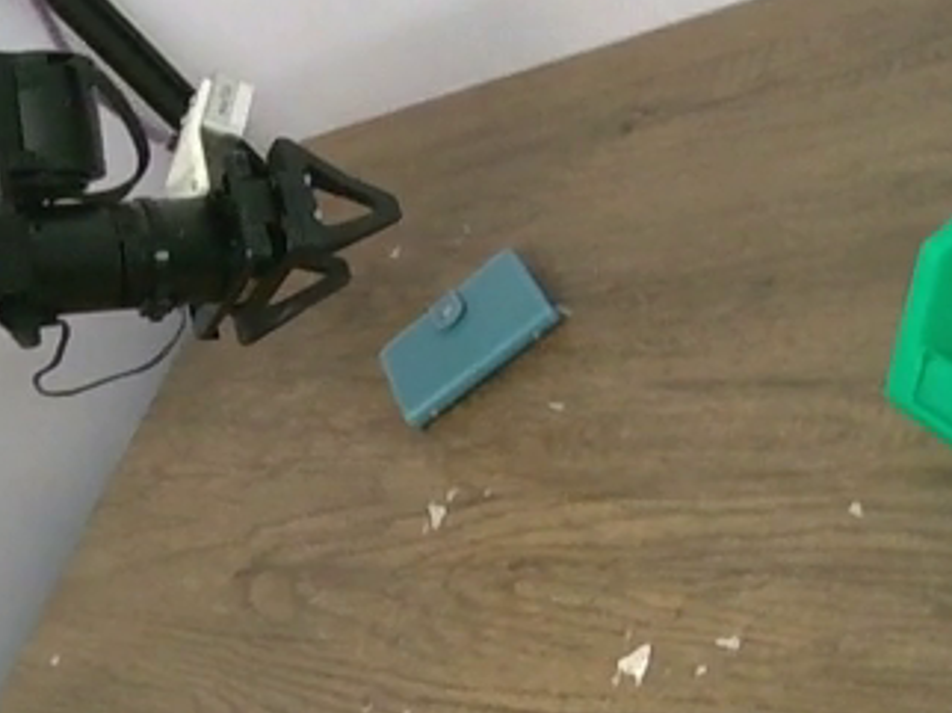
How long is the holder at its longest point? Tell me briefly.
106 mm or so.
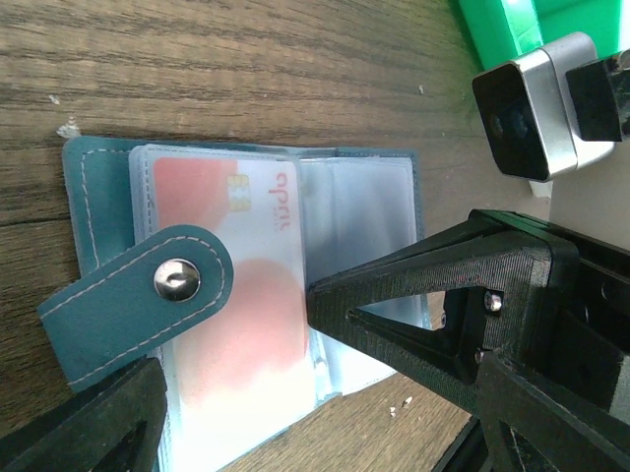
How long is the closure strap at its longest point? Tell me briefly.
40 mm or so.
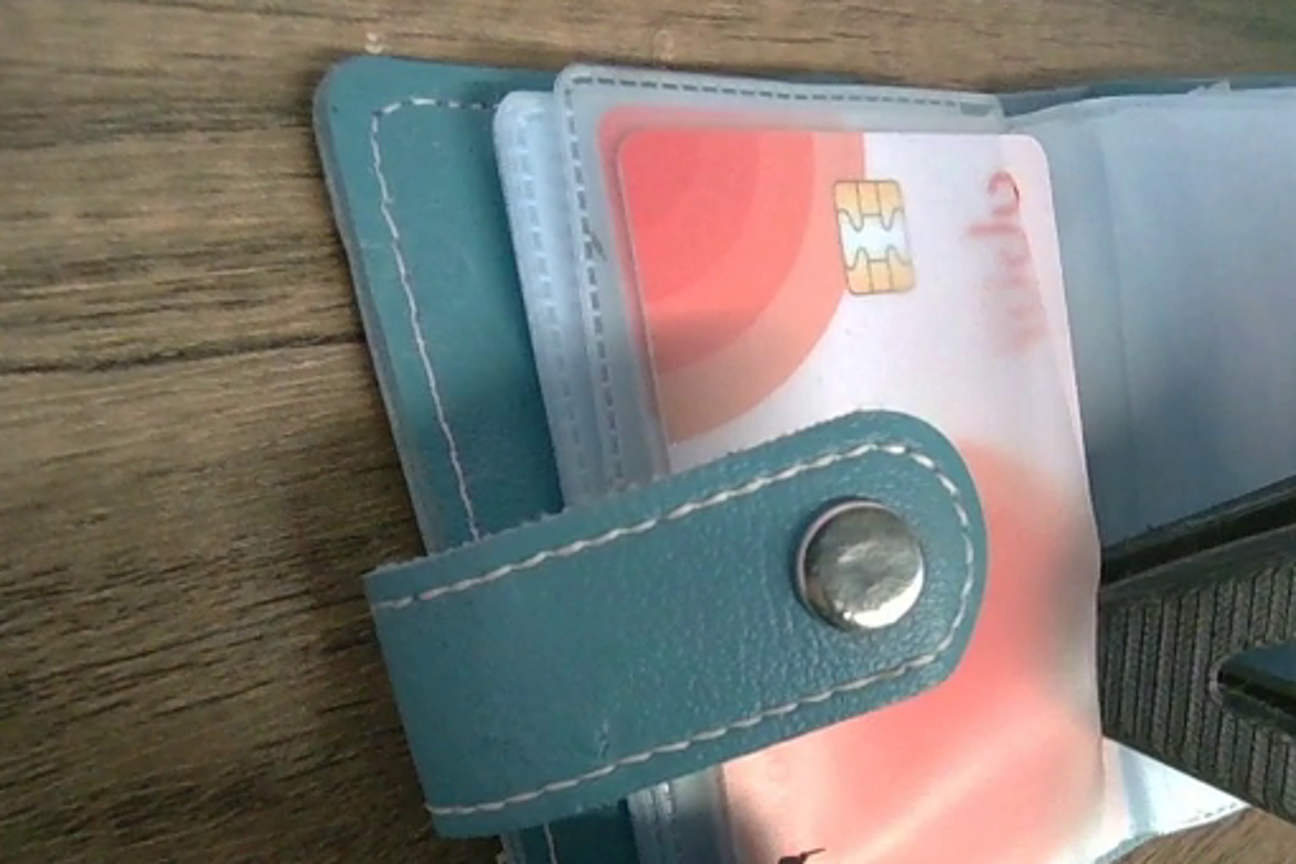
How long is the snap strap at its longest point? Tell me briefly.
46 mm or so.
